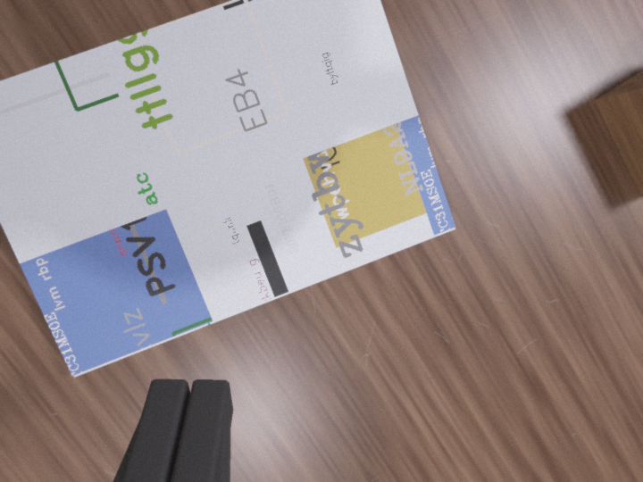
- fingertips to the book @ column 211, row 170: 11.3 cm.
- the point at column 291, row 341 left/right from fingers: 1.8 cm right.
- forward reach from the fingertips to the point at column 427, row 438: 5.7 cm.
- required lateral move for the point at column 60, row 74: Left.
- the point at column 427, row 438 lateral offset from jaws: 8.4 cm right.
